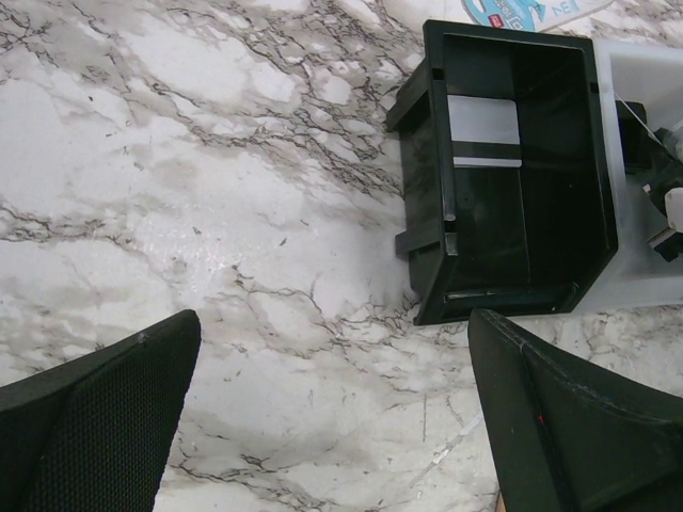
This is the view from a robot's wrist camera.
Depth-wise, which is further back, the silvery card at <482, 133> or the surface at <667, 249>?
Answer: the silvery card at <482, 133>
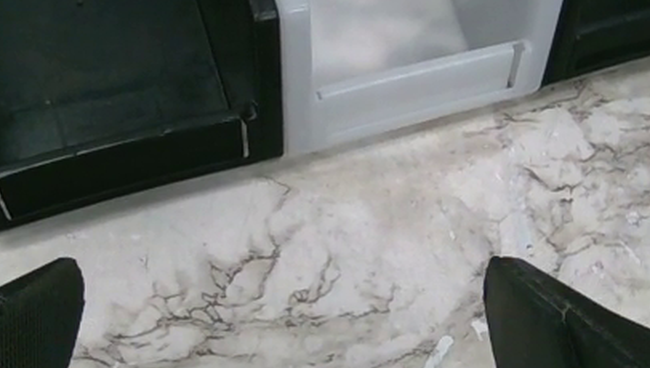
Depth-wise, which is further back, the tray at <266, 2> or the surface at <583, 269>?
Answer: the surface at <583, 269>
